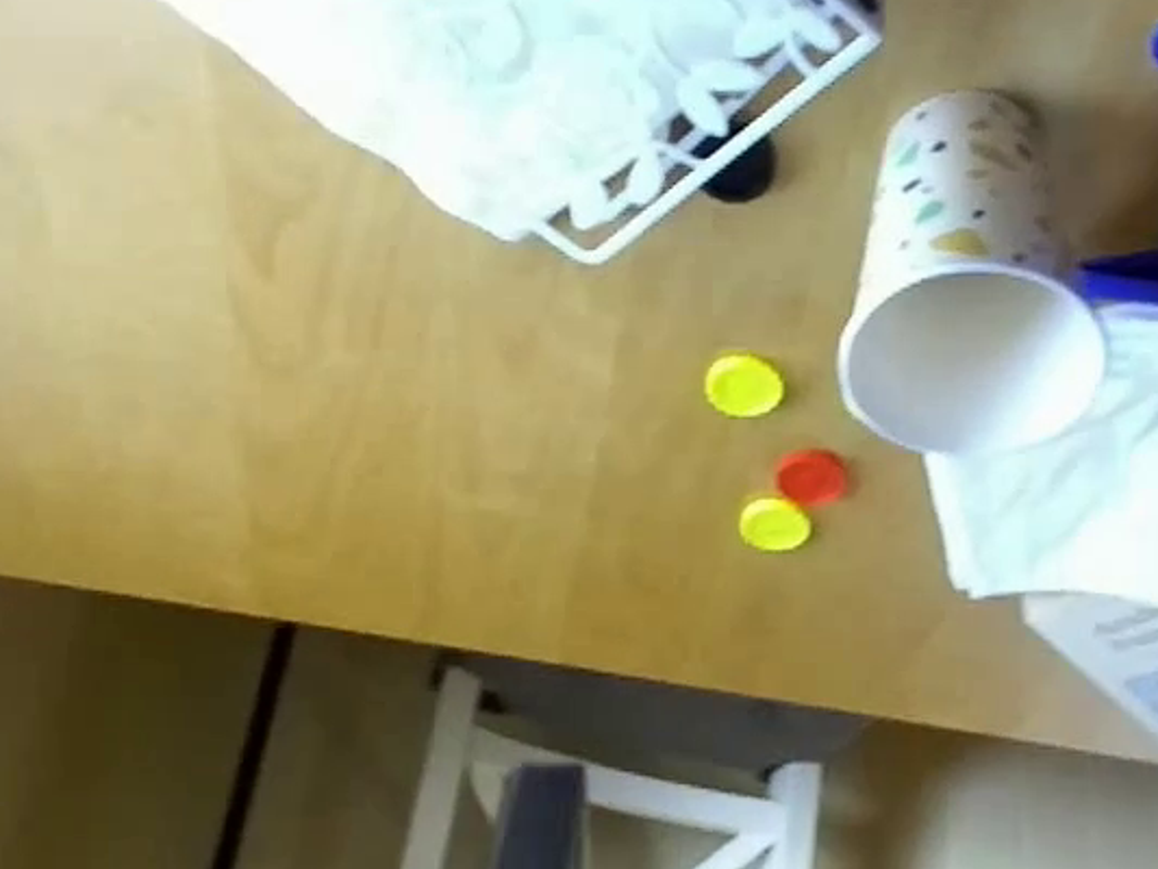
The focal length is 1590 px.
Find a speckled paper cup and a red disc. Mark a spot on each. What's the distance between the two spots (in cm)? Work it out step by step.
Speckled paper cup: at (963, 187), depth ≈ 53.1 cm
Red disc: at (811, 479), depth ≈ 74.4 cm
Gap in the image plane ≈ 8.7 cm
Depth gap = 74.4 - 53.1 = 21.3 cm
Total distance = √(gap in the image plane² + depth gap²) = √(8.7² + 21.3²) = 23.0 cm
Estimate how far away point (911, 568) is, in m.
0.797
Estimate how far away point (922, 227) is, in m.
0.522
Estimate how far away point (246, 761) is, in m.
1.452
